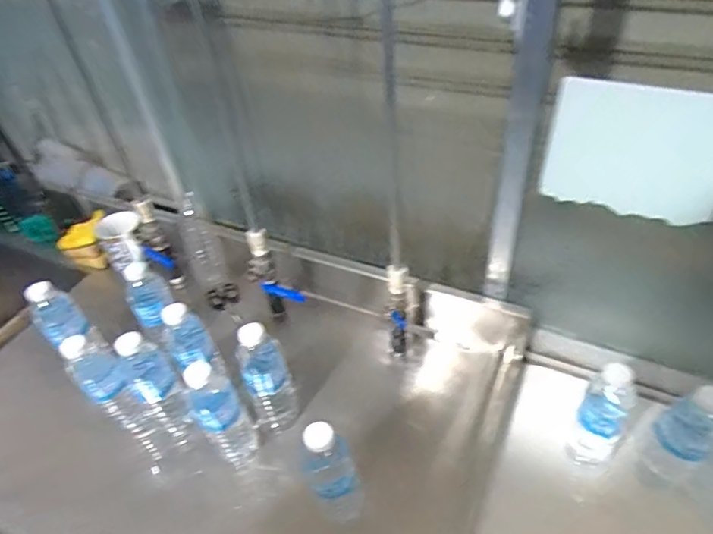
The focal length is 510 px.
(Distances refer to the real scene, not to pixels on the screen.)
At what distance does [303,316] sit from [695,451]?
2.071ft

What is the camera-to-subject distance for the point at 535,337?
86.2cm

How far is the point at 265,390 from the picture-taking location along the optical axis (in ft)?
2.353

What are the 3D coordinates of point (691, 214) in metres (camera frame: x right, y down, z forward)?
(0.402, -0.063, 0.614)

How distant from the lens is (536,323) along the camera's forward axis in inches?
33.55

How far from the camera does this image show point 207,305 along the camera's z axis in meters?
1.007

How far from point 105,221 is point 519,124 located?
2.729 ft

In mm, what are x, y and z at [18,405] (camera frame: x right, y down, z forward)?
(-583, 239, 882)

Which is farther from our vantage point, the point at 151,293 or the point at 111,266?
the point at 111,266

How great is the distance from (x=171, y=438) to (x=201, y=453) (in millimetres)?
61

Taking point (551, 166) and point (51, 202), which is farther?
point (51, 202)

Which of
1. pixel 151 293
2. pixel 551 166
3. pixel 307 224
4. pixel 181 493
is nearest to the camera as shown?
pixel 551 166

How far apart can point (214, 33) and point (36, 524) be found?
82.3 centimetres

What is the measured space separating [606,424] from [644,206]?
0.280m

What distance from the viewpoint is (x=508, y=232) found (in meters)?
0.746

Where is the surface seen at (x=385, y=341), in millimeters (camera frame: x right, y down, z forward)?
(50, 129, 884)

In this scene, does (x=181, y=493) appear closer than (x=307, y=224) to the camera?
Yes

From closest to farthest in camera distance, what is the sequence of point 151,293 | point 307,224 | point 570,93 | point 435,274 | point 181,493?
point 570,93, point 181,493, point 151,293, point 435,274, point 307,224

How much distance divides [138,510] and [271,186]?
1.938 ft

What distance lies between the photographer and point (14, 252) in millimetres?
1226

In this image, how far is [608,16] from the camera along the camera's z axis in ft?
2.385

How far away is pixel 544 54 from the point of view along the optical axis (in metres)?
0.586

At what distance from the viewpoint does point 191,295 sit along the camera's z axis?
101.4 cm
